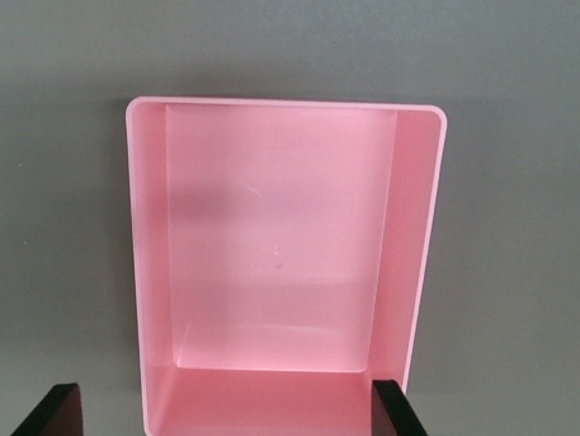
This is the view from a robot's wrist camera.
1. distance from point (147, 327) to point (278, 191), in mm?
178 millimetres
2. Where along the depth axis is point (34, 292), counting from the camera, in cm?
51.2 centimetres
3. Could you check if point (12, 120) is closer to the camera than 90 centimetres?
yes
